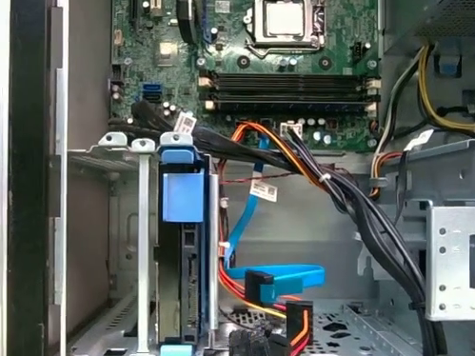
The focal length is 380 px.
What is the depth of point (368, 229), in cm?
24.8
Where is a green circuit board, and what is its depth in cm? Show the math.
Pixel: (152, 55)
Endpoints: (112, 50), (377, 50)
Apparent size = 377 - 112 = 265 px
Real size ~ 24.3 cm
Distance = focal length * real size / apparent size = 380 * 24.3 / 265 = 34.8 cm
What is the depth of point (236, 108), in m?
0.329
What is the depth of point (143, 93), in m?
0.336
